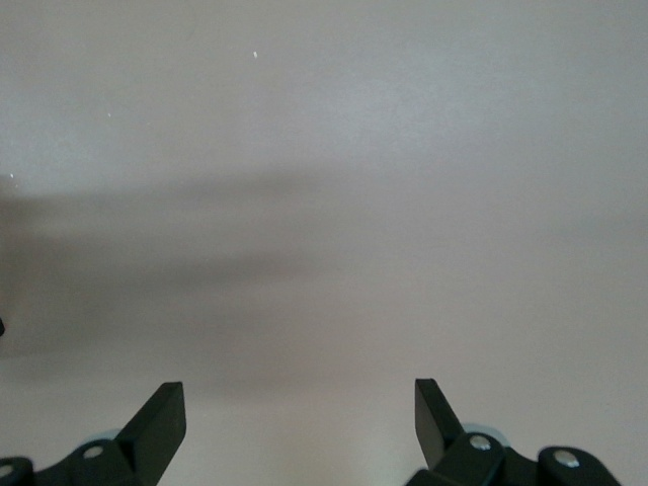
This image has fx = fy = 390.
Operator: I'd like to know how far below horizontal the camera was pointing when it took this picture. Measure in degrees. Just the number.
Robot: 75
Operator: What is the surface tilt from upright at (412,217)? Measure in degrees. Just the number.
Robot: 90
